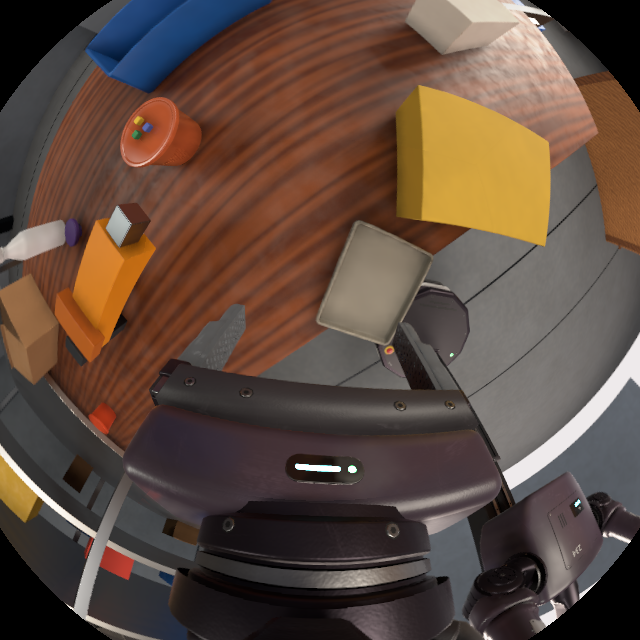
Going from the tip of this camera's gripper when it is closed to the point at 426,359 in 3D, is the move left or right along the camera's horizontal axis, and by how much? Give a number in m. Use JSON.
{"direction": "right", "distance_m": 0.059}

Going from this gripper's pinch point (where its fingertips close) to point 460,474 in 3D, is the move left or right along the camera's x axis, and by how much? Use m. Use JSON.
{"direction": "right", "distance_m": 0.038}

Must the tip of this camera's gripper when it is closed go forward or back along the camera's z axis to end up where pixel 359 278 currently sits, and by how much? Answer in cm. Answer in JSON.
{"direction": "forward", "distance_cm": 19.7}

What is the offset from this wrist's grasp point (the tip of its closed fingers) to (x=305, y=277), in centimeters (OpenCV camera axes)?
(-2.4, -7.3, 20.3)

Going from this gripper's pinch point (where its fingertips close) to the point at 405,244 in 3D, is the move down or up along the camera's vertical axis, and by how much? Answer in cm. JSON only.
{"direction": "up", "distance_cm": 12.2}

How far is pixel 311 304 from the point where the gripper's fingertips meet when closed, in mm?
227

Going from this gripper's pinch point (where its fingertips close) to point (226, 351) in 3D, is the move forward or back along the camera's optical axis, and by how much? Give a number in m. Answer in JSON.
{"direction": "back", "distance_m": 0.036}

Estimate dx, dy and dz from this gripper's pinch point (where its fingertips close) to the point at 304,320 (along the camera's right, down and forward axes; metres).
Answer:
(-0.028, -0.003, 0.238)

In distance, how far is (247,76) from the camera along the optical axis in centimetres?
20.5

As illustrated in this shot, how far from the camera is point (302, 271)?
36.2 cm

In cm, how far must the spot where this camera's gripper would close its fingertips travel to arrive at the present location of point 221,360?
7.4

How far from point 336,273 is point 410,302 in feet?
0.44

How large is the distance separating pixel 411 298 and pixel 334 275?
134 millimetres

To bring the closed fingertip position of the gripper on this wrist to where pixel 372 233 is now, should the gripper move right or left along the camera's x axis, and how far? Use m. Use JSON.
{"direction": "right", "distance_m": 0.079}

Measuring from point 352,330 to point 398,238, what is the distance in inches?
6.82

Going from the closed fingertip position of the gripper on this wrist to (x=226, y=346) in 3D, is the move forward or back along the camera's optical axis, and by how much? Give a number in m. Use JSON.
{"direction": "back", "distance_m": 0.037}

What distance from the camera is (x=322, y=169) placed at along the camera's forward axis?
28.9 centimetres

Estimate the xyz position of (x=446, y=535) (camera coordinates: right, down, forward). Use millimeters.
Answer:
(3793, 6461, 3945)

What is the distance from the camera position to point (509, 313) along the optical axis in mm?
1252

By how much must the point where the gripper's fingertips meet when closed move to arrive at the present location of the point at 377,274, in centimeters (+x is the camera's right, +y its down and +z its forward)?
(9.2, -7.7, 19.3)
